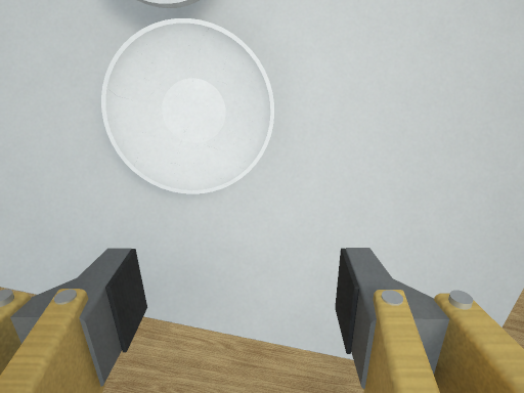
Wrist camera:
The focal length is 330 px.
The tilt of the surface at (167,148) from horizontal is 35 deg.
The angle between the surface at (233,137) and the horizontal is 36 deg.
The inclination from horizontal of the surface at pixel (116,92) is 51 deg.
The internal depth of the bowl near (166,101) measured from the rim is 39 millimeters.
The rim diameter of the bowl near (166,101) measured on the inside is 150 millimeters.
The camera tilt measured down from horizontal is 74 deg.
